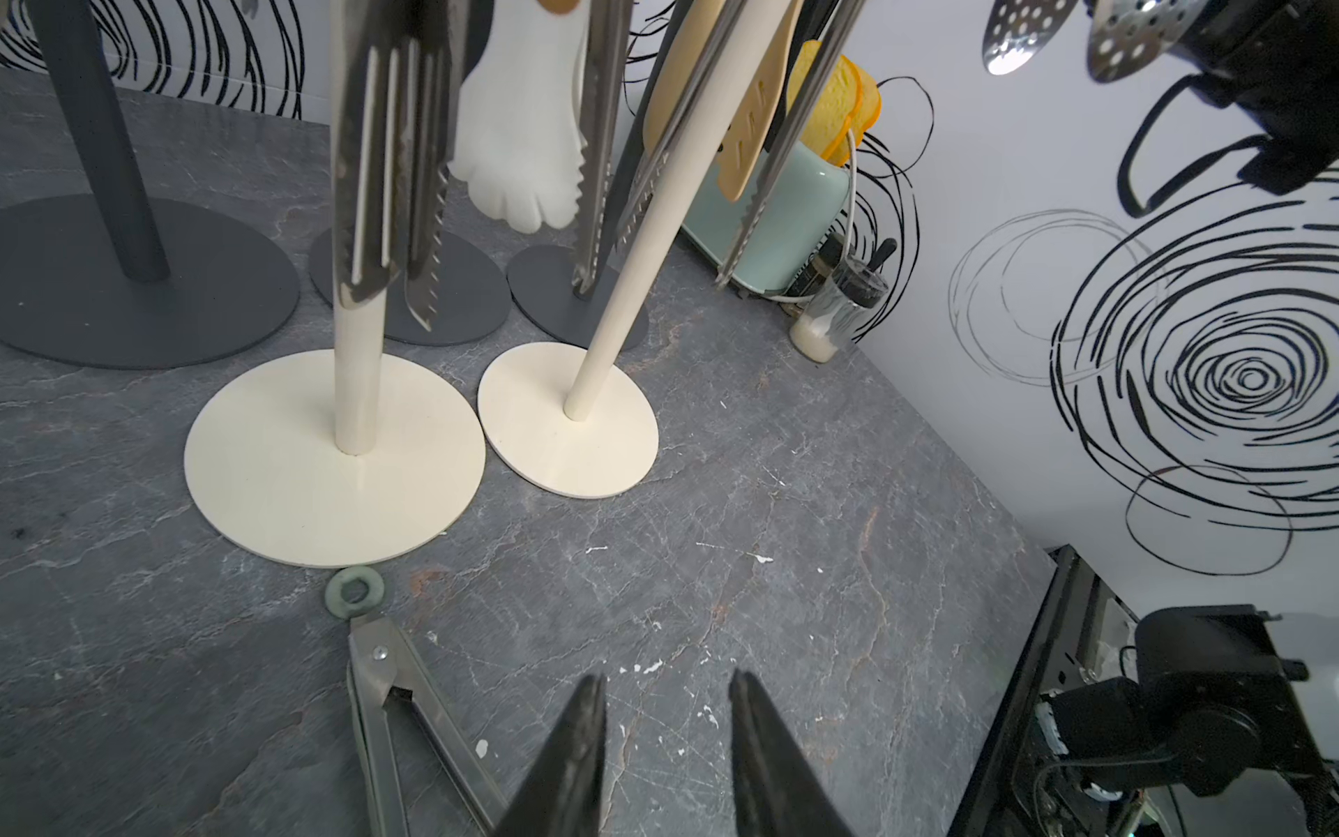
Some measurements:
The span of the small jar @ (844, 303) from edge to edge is 6 centimeters.
